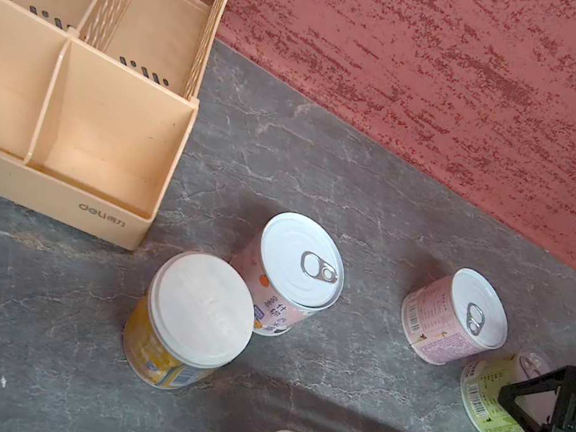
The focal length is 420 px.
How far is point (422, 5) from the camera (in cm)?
44.0
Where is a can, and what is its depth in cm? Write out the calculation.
Position in the image: (290, 263)
Edges: (262, 230), (310, 315)
Apparent size = sqrt((310 - 262)^2 + (315 - 230)^2) = 98 px
Physical size ≈ 6.8 cm
Distance = focal length * physical size / apparent size = 420 * 6.8 / 98 = 29.1 cm
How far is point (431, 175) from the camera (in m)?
0.615
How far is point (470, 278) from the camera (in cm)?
41.0
